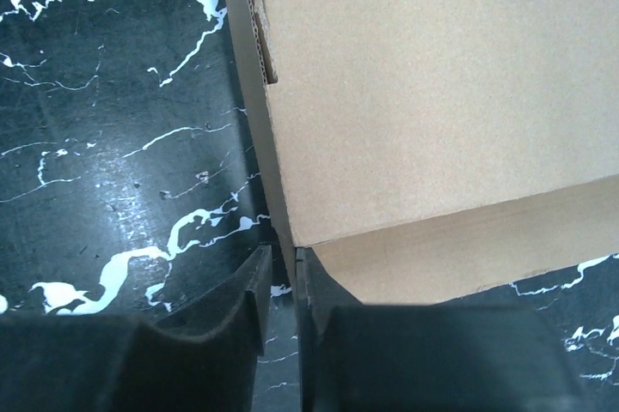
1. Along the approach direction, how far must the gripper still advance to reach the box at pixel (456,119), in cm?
3.8 cm
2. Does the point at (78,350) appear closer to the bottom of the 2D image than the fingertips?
yes
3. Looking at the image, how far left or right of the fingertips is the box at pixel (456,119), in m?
right 0.070 m
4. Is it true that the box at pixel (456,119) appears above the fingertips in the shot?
yes
